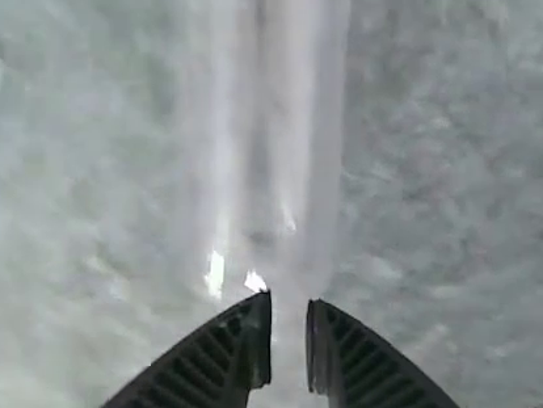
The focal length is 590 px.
i need the depth for the point at (x=230, y=259)
Use inches. Just the number.
Answer: 7.7
i need the depth for the point at (x=377, y=138)
Use inches. Just the number.
Answer: 6.9
i need the depth for the point at (x=257, y=192)
Use inches. Just the number.
Answer: 7.4
i need the depth for the point at (x=295, y=146)
Use inches. Just the number.
Answer: 7.1
i need the depth for the point at (x=282, y=322)
Use inches. Just the number.
Answer: 7.8
i need the depth for the point at (x=358, y=370)
Use inches. Just the number.
Answer: 4.3
Can you tell how far the point at (x=92, y=357) is from the camera? Use inches. Just the number.
Answer: 8.6
I'm wondering how far the point at (x=92, y=357) is from the point at (x=295, y=146). Use inches. Just the number.
Answer: 4.3
